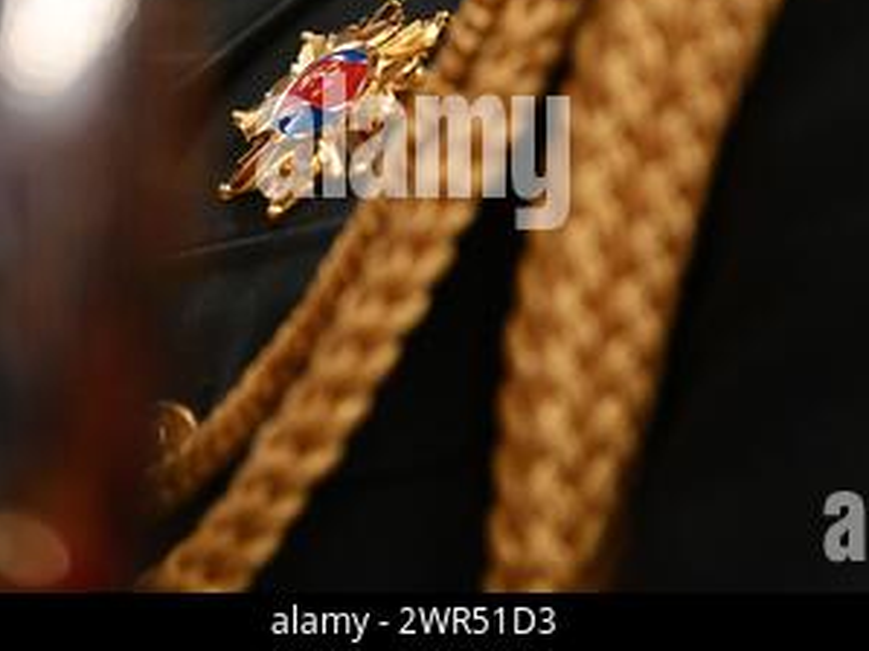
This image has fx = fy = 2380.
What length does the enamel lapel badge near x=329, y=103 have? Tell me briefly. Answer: Somewhere around 1.7 in.
